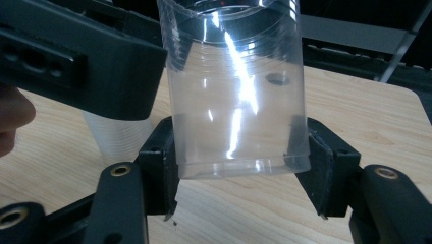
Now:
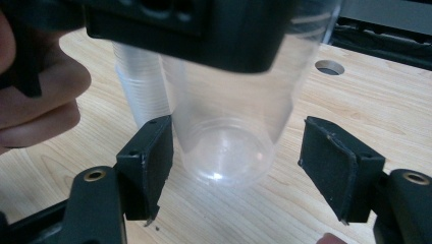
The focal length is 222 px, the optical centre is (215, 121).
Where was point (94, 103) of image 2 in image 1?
[48, 130]
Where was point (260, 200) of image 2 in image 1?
[226, 206]
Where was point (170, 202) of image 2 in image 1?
hidden
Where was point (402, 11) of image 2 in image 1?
[335, 29]
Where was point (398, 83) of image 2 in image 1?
[335, 89]
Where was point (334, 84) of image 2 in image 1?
[283, 94]
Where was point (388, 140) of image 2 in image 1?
hidden
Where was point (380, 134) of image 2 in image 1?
hidden
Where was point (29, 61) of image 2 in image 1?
moved
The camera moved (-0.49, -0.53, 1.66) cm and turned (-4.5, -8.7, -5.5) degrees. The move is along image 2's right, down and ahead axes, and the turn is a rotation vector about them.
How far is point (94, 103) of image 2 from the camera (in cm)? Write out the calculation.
Same point in image 1: (48, 130)
Lens distortion: small
Corrected for the turn = (48, 130) rotated by (4.5, 8.7, 5.5) degrees = (96, 99)
Disparity in y = 99 − 103 = -4 px, too small to triangulate
Depth by eye ≈ 32.8 cm
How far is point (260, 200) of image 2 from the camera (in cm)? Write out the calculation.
Same point in image 1: (226, 206)
Lens distortion: small
Corrected for the turn = (226, 206) rotated by (4.5, 8.7, 5.5) degrees = (252, 190)
Disparity in y = 190 − 200 = -10 px
Pixels from centre = 190 − 121 = 69 px
Depth = (focal length × move down − pixels from centre × move ahead) / disparity = (222 × (-0.53) − 69 × 1.66) / (-10) = (-117.66 − 114.54) / (-10) = -232.2 / (-10) = 23.2 cm
